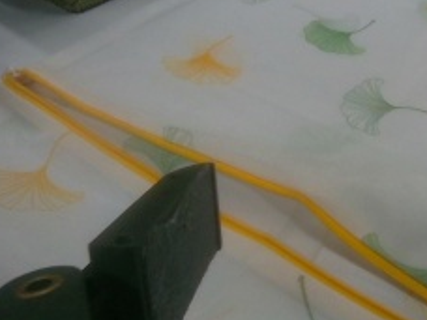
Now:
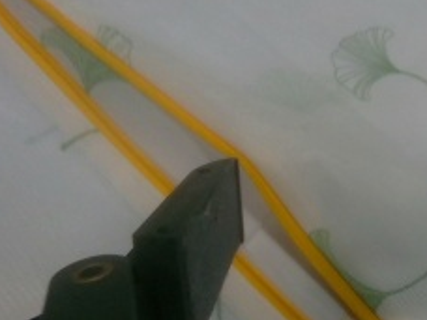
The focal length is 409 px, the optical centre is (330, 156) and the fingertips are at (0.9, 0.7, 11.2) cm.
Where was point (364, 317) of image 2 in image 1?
[421, 292]
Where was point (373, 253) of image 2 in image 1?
[414, 242]
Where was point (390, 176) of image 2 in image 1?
[412, 184]
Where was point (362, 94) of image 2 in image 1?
[372, 131]
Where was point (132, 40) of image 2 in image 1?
[190, 132]
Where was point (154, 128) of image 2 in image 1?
[224, 190]
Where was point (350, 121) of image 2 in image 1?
[369, 151]
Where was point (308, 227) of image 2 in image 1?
[359, 234]
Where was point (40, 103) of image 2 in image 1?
[135, 192]
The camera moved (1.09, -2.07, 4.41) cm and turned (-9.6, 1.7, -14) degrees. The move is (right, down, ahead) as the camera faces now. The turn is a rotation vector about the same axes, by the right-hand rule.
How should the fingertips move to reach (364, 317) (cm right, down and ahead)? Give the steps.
Match in image 1: (421, 292)
Lens distortion: small
With the camera's turn undone = (421, 292) rotated by (9.6, -1.7, 14) degrees = (379, 235)
Parallax in y = 235 − 317 = -82 px
Pixels from centre = 235 − 156 = 79 px
Depth = (focal length × move down − pixels from centre × move ahead) / parallax = (409 × (-2.07) − 79 × 4.41) / (-82) = (-846.63 − 348.39) / (-82) = -1195.02 / (-82) = 14.6 cm
Right of the camera = (x − centre x) × depth / focal length = (364 − 330) × 14.6 / 409 = 1.2 cm
Down from the camera = (y − centre y) × depth / focal length = (317 − 156) × 14.6 / 409 = 5.7 cm
From the fingertips = (right, down, depth) − fingertips = (1.2, 5.7, 14.6) − (0.9, 0.7, 11.2) = (0.3, 5.0, 3.4) cm
Would the fingertips close on that exact spot? no
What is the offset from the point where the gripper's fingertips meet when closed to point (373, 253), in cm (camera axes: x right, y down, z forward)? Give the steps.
Match in image 1: (414, 242)
Lens distortion: small
With the camera's turn undone = (414, 242) rotated by (9.6, -1.7, 14) degrees = (385, 188)
Parallax in y = 188 − 253 = -65 px
Pixels from centre = 188 − 156 = 32 px
Depth = (focal length × move down − pixels from centre × move ahead) / parallax = (409 × (-2.07) − 32 × 4.41) / (-65) = (-846.63 − 141.12) / (-65) = -987.75 / (-65) = 15.2 cm
Right of the camera = (x − centre x) × depth / focal length = (373 − 330) × 15.2 / 409 = 1.6 cm
Down from the camera = (y − centre y) × depth / focal length = (253 − 156) × 15.2 / 409 = 3.6 cm
From the fingertips = (right, down, depth) − fingertips = (1.6, 3.6, 15.2) − (0.9, 0.7, 11.2) = (0.7, 2.9, 4.0) cm
Would the fingertips close on that exact spot? no
